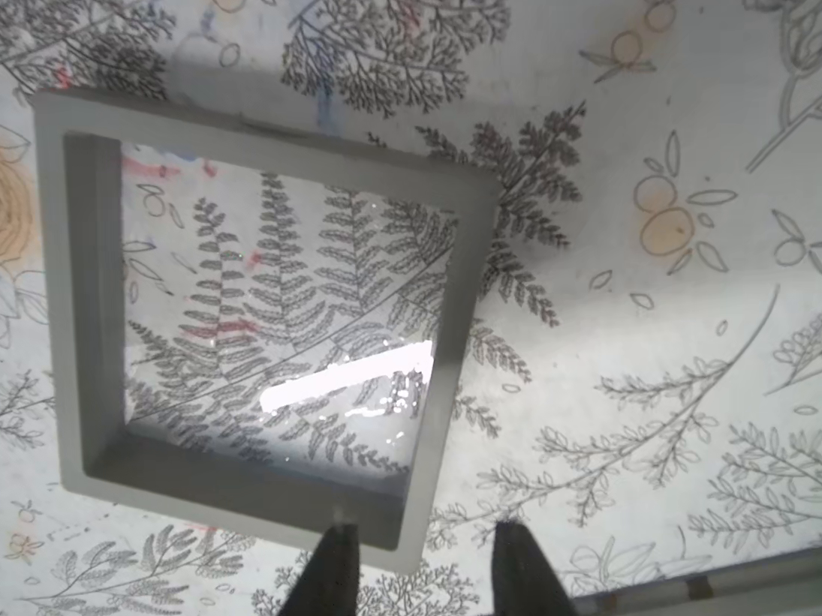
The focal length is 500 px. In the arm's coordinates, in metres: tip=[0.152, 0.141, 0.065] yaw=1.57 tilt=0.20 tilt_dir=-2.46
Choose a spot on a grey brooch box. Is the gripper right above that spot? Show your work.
Grey brooch box: at (124, 467)
Where the gripper would land: (448, 413)
Gap right in the picture: about -0.099 m
Gap up in the picture: about -0.026 m
Picture right, in the arm's axes = (cos(yaw), sin(yaw)) = (cos(1.57), sin(1.57)) = (0.001, 1.000)
Picture up, in the arm's axes = (-sin(yaw), cos(yaw)) = (-1.000, 0.001)
Move = gap right * picture right + gap up * picture up = -0.099 * (0.001, 1.000) + (-0.026) * (-1.000, 0.001) = (0.026, -0.099) m
Goal = tip + move = (0.152, 0.141) + (0.026, -0.099) = (0.178, 0.042) m
Distance to move = sqrt(0.026^2 + (-0.099)^2) = 0.102 m
Lined up (within 0.02 m)? 0.102 >= 0.02, so no
